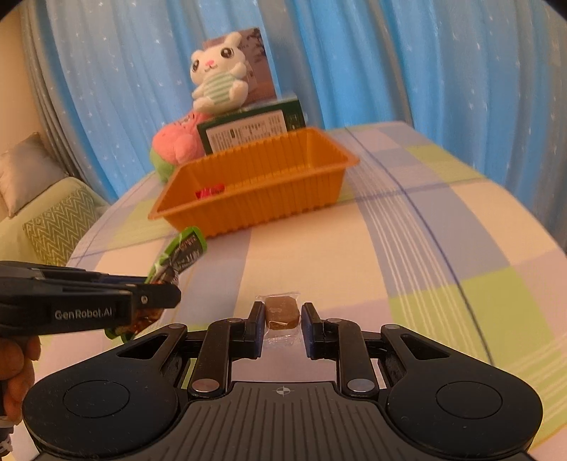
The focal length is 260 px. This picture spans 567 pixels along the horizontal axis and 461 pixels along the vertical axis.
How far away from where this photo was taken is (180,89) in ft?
2.531

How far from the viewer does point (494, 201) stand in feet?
0.937

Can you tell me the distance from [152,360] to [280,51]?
2.513 ft

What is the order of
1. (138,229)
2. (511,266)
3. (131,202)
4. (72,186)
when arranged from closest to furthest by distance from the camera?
(511,266)
(138,229)
(131,202)
(72,186)

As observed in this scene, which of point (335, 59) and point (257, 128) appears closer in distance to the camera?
point (257, 128)

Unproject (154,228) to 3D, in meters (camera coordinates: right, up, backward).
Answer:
(-0.231, 0.031, -0.438)

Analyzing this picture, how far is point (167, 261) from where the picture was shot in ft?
0.647

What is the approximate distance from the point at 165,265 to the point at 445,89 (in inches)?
33.52

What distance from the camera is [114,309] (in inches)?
4.58

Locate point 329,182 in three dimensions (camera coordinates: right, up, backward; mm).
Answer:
(58, 80, -326)

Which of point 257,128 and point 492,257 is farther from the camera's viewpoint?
point 257,128

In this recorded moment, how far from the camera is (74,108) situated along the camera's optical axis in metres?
0.941

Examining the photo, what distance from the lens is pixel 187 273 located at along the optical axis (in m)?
0.319

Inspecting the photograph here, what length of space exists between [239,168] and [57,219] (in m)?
1.064

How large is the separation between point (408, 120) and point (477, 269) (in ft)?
1.864

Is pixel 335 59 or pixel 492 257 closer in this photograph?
pixel 492 257

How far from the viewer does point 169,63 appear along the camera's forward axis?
70.4 centimetres

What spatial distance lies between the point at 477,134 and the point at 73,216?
1.650m

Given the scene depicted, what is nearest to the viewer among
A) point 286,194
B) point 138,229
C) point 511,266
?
point 511,266

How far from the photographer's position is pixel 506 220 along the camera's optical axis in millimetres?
253

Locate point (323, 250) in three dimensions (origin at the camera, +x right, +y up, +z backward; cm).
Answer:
(4.5, -0.6, -29.8)

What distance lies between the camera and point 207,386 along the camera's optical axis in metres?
0.056

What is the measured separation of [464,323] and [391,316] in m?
0.068
